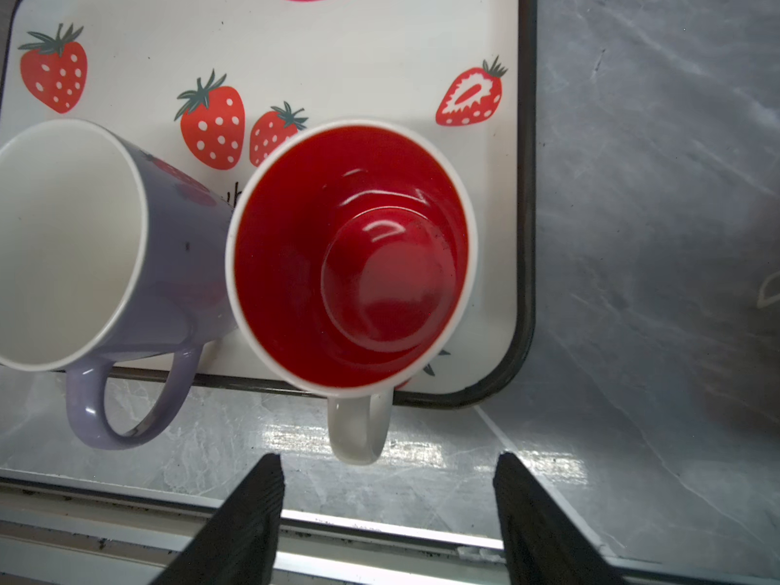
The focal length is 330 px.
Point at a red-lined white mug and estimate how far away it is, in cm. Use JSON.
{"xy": [351, 240], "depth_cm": 17.3}
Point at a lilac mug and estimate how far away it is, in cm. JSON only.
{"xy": [91, 234], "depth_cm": 16.4}
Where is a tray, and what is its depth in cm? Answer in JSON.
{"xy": [335, 57], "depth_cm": 20.4}
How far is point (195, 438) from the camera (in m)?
0.200
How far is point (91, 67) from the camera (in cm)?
23.6
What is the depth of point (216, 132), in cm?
21.4
